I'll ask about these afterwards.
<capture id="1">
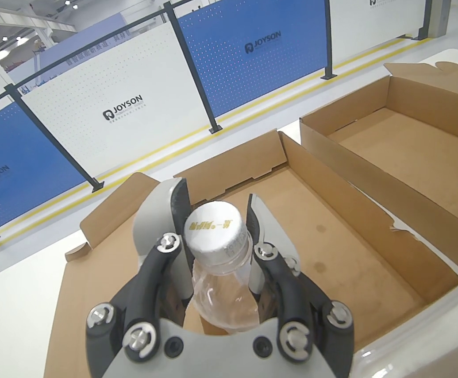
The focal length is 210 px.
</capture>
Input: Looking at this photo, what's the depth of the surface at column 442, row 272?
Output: 17.9 centimetres
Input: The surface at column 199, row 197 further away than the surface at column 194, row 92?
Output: no
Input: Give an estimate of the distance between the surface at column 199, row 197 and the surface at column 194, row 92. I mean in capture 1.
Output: 201.9 centimetres
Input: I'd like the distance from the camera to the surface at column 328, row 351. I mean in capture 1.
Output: 6.2 centimetres
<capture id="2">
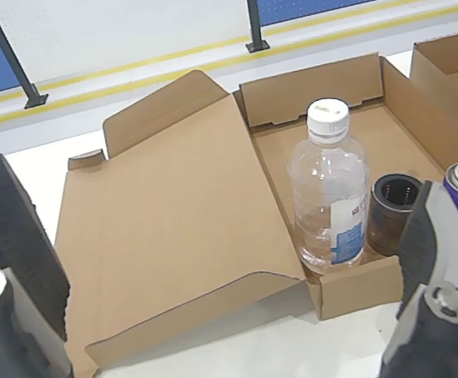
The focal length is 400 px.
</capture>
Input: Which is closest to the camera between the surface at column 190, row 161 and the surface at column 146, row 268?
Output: the surface at column 146, row 268
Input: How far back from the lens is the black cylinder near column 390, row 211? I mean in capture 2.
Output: 36.5 centimetres
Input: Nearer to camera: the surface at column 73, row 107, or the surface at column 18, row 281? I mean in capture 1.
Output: the surface at column 18, row 281
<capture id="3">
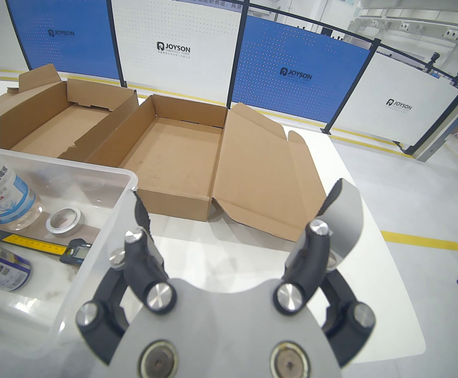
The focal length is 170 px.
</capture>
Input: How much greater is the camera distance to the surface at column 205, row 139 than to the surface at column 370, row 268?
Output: 17.1 centimetres
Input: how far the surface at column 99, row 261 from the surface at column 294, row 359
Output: 18.7 centimetres
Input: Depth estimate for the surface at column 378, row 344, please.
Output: 21.8 centimetres
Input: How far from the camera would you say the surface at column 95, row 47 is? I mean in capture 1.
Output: 177.2 centimetres
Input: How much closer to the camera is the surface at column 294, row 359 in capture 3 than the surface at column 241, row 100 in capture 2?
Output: 51.0 centimetres
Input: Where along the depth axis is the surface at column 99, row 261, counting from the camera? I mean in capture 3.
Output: 16.0 centimetres
